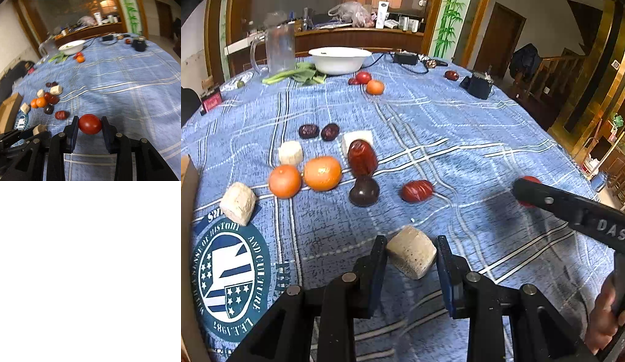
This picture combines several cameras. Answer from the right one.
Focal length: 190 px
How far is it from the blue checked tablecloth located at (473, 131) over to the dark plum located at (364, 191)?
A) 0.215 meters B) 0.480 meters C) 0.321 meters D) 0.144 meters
A) 0.215 meters

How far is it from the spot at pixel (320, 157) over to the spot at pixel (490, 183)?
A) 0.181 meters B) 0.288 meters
A) 0.181 meters

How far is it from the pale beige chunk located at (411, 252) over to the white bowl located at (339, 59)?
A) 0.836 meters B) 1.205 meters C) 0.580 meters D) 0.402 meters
D) 0.402 meters

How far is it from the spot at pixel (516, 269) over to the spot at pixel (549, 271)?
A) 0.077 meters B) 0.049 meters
B) 0.049 meters

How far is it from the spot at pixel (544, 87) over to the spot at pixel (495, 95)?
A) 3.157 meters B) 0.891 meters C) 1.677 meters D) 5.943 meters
A) 3.157 meters

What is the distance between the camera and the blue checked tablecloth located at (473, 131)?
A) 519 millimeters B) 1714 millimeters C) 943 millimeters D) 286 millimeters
D) 286 millimeters

